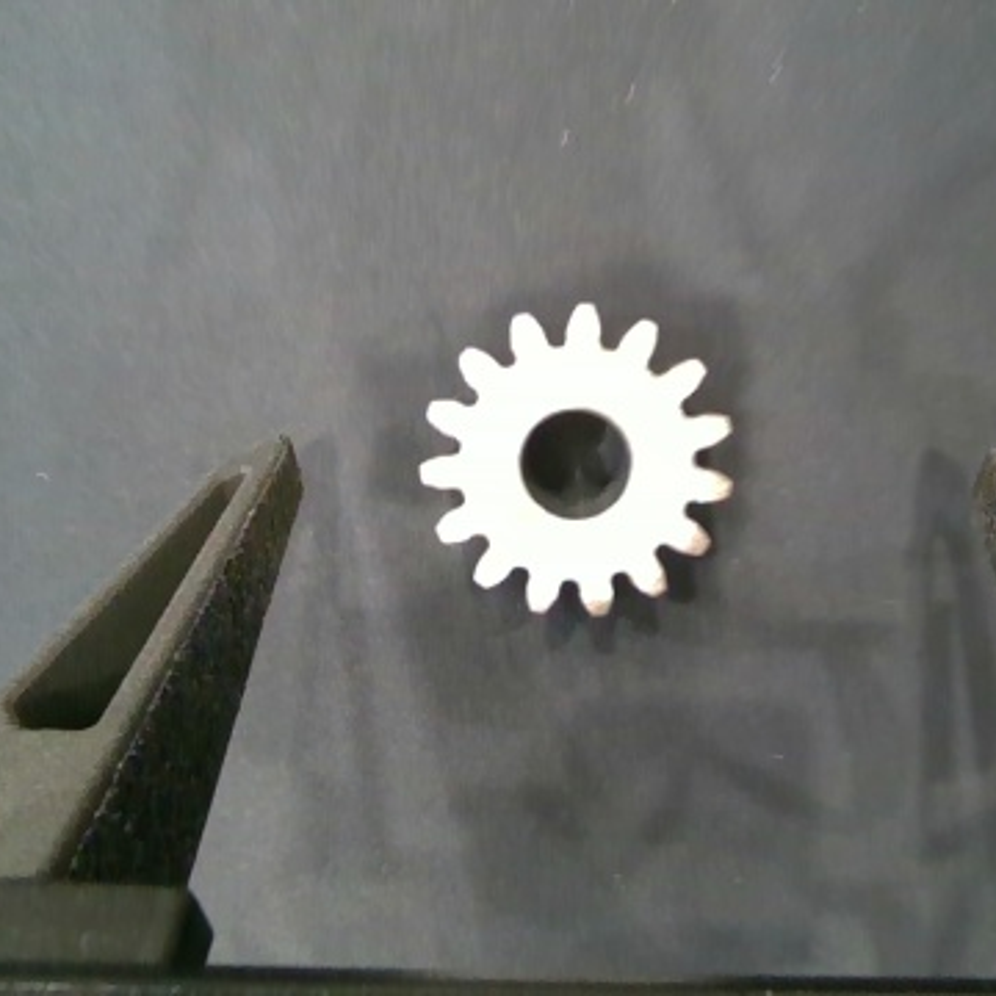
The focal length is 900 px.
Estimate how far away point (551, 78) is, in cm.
14.1
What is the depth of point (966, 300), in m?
0.146
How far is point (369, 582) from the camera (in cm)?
15.2
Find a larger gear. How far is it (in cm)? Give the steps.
Position in the image: (565, 377)
Endpoints: (566, 579), (590, 306)
Size in the image = √((590 - 566)² + (579 - 306)²) = 274 px
True size ≈ 3.8 cm
Distance from the camera = focal length × true size / size in the image = 900 × 3.8 / 274 = 12.5 cm
